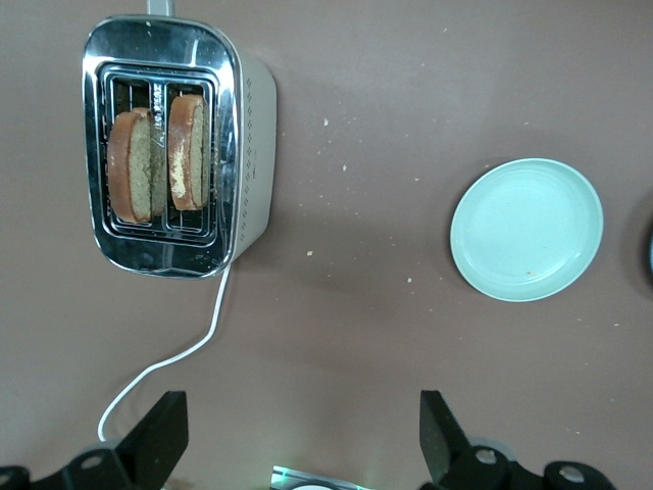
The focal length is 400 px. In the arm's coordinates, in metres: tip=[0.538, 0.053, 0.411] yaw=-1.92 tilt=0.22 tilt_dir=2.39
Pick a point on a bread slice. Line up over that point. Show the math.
Bread slice: pixel (187, 123)
Spot straight below the gripper: (347, 210)
Offset right in the image ≈ -0.125 m
Offset up in the image ≈ 0.116 m
Image right, in the arm's axes = (cos(yaw), sin(yaw)) = (cos(-1.92), sin(-1.92)) = (-0.342, -0.940)
Image up, in the arm's axes = (-sin(yaw), cos(yaw)) = (0.940, -0.342)
Move = offset right · image right + offset up · image up = -0.125 · (-0.342, -0.940) + 0.116 · (0.940, -0.342) = (0.152, 0.078) m
Goal = tip + move = (0.538, 0.053) + (0.152, 0.078) = (0.690, 0.131) m
Length of the move = √(0.152² + 0.078²) = 0.171 m
Lined up to begin with (within 0.02 m)? 0.171 ≥ 0.02, so no
